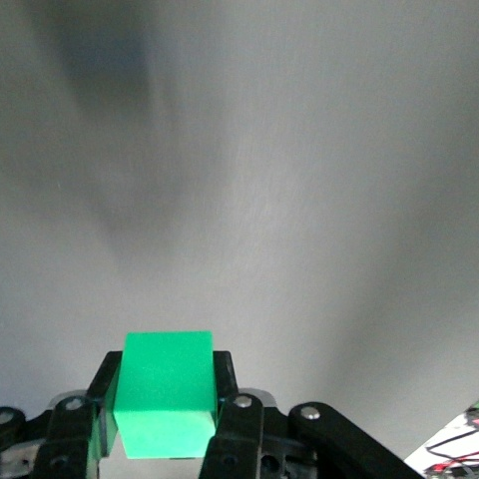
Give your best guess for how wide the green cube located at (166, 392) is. approximately 34 millimeters
